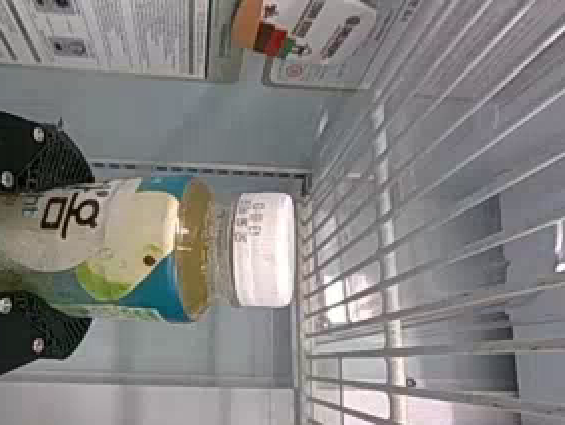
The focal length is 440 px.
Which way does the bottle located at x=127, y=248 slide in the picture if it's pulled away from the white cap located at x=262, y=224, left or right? left
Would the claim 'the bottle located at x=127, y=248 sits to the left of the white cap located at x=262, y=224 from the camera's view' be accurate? yes
